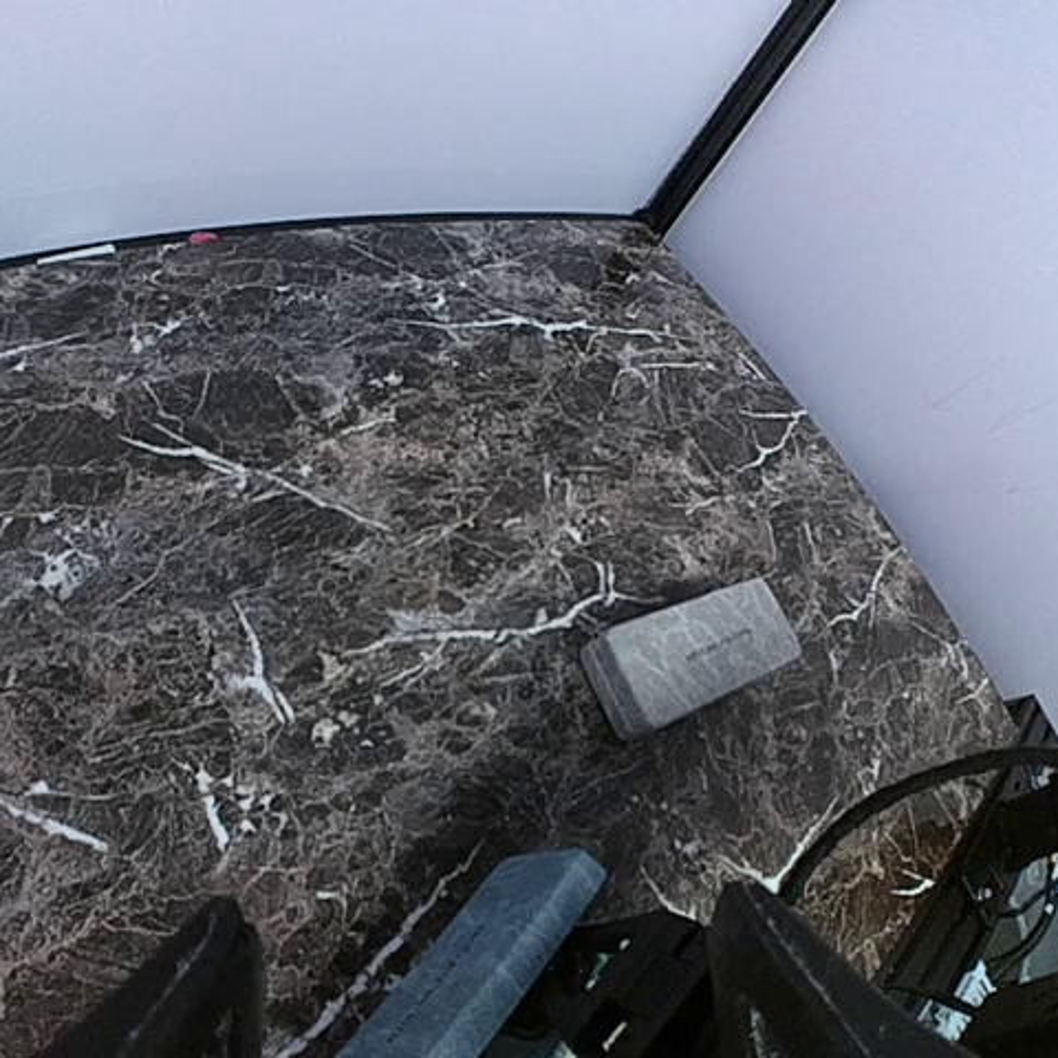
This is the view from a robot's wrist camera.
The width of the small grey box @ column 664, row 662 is 6.3 centimetres.
